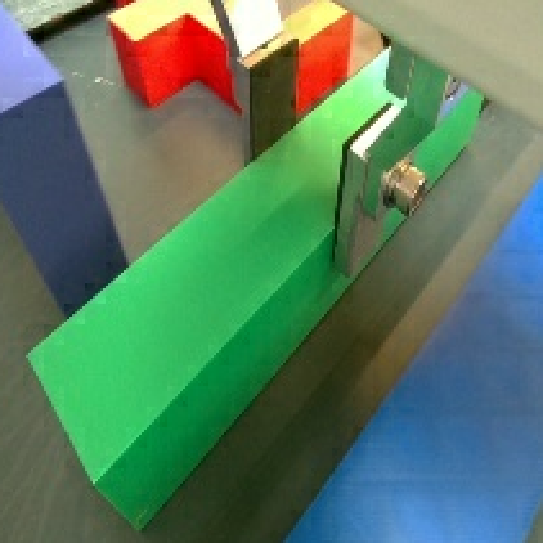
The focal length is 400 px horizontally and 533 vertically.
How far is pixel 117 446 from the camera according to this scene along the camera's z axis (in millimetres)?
97

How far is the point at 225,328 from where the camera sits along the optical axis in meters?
0.111

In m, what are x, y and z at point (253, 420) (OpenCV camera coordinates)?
(-0.006, 0.039, 0.139)

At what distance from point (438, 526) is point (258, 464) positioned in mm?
61

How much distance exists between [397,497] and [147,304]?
75 millimetres

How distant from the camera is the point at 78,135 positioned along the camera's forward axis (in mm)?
134

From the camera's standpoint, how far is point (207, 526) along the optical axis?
123 millimetres

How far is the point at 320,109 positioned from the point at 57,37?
0.212 meters

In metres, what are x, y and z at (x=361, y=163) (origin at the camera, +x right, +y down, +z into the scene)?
(0.024, -0.021, 0.105)

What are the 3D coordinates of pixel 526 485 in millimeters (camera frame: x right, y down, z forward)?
(59, 37, 90)

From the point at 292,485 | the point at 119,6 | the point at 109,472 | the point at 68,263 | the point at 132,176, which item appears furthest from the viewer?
the point at 119,6

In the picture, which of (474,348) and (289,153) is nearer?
(474,348)

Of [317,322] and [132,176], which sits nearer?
[317,322]

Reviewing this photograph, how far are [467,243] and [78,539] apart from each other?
0.170 metres

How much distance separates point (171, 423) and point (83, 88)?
19.7 centimetres

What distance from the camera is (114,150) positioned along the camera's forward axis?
214mm

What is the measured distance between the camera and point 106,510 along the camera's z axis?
0.126 meters

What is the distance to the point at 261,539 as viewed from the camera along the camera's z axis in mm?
120

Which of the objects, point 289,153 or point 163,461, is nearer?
point 163,461

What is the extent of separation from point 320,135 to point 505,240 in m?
0.068

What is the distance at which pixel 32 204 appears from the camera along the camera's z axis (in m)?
0.133

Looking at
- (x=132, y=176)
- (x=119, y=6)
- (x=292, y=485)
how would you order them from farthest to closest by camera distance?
(x=119, y=6) > (x=132, y=176) > (x=292, y=485)

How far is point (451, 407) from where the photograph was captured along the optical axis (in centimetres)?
9.9
